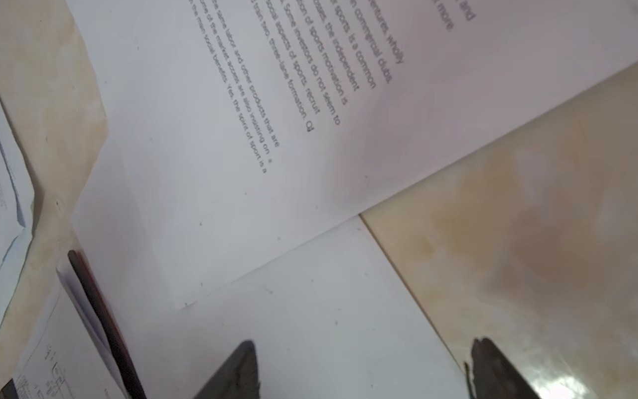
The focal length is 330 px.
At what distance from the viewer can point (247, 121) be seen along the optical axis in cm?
15.9

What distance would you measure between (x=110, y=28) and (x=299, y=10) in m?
0.144

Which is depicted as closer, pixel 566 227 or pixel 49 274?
pixel 566 227

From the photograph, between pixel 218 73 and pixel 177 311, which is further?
pixel 177 311

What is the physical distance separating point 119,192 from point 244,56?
0.440 ft

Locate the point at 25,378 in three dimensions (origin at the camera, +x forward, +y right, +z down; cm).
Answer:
(37.3, -27.6, 15.7)

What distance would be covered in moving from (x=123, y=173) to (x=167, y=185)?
0.146ft

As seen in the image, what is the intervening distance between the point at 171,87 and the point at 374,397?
17.2 centimetres

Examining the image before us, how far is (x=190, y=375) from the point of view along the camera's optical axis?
21.8 cm

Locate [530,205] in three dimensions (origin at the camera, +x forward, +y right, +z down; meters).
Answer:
(0.095, 0.065, 0.002)

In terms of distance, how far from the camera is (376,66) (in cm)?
11.7

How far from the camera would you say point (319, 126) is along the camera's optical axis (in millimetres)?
136

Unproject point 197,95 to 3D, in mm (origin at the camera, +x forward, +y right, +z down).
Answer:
(176, -61, -50)

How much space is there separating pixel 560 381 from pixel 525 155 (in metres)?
0.067

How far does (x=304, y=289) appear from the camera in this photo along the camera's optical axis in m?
0.155

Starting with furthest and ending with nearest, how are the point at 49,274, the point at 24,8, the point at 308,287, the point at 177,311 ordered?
the point at 49,274
the point at 24,8
the point at 177,311
the point at 308,287

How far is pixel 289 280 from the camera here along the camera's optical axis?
15.9 centimetres

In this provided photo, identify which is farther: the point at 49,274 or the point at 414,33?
the point at 49,274

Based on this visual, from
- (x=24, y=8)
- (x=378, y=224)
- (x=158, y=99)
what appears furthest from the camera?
(x=24, y=8)

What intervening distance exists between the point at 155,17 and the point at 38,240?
237 mm

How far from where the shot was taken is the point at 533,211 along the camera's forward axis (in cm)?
9.5

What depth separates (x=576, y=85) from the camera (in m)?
0.083

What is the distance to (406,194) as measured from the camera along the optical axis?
11.8cm
